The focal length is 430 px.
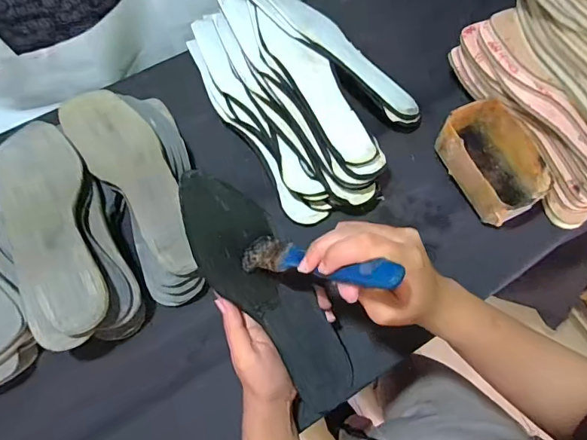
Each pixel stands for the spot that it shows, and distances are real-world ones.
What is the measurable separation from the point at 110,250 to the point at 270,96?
233 millimetres

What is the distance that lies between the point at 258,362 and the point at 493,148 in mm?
362

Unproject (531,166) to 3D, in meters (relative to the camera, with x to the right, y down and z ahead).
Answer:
(0.263, -0.059, 0.453)

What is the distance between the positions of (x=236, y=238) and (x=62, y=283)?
0.539 ft

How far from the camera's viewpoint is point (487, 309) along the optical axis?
1.090 feet

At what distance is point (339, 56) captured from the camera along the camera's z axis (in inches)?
20.62

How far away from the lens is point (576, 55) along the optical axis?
1.280ft

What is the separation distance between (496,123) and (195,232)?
0.351 m

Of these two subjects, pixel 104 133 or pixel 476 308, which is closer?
pixel 476 308

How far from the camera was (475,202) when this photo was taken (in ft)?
1.498

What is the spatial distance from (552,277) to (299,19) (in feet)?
2.600

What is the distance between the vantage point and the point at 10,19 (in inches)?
23.23

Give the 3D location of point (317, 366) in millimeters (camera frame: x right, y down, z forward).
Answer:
(24, 139, 406)

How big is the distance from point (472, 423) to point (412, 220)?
23.0 centimetres

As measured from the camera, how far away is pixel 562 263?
0.880 metres

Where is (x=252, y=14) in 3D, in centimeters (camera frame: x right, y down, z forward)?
(-4.9, -24.7, 52.3)

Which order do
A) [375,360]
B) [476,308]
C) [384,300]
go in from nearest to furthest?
[384,300] → [476,308] → [375,360]

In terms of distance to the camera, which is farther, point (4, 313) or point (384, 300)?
point (4, 313)

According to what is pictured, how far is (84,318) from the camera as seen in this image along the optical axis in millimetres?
390

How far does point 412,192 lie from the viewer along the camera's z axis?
505 mm

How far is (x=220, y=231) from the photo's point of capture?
1.198 ft

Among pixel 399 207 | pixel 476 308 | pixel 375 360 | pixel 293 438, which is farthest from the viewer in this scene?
pixel 399 207

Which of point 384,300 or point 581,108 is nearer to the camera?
point 384,300
